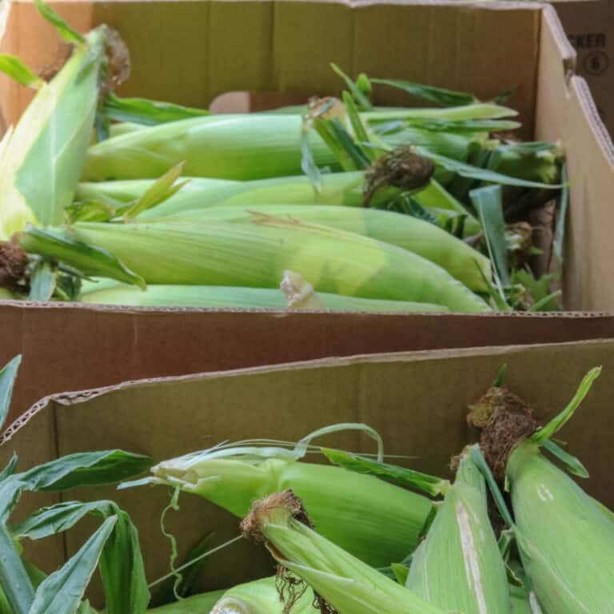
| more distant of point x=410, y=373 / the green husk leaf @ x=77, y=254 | green husk leaf @ x=77, y=254 |
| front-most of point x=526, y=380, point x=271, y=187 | point x=526, y=380 |
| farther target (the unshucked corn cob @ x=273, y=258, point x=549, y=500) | unshucked corn cob @ x=273, y=258 |
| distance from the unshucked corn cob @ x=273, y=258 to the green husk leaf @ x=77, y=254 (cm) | 11.0 |
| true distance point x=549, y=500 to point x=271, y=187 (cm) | 33.8 |
